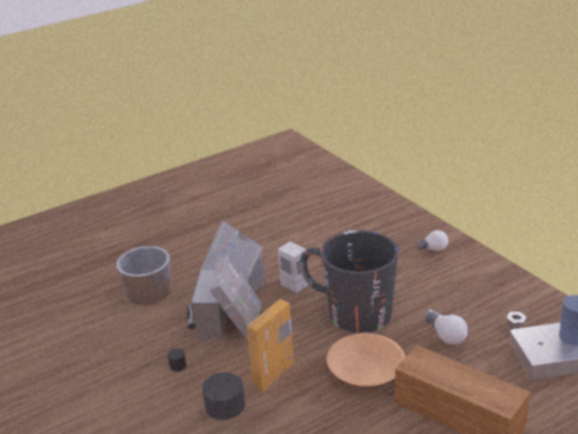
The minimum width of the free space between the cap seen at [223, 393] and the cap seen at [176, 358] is 5.9 centimetres.
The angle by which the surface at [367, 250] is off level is 86 degrees.
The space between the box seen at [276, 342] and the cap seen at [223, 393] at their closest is 1.8 centimetres.
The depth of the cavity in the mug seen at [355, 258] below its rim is 9.0 centimetres.
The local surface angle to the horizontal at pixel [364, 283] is 85 degrees.
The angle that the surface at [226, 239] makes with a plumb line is 36 degrees.
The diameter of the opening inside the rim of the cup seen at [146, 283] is 6.5 centimetres.
